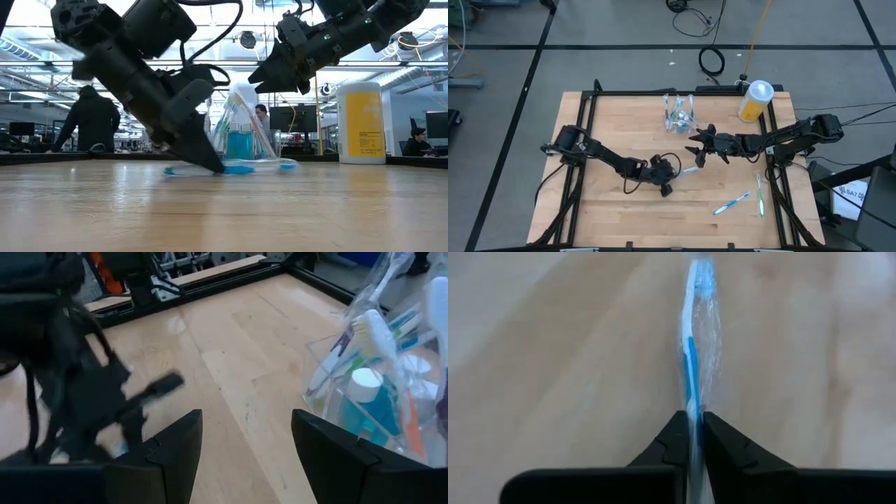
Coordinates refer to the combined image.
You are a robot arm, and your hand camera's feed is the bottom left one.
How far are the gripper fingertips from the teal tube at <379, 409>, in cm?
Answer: 13.7cm.
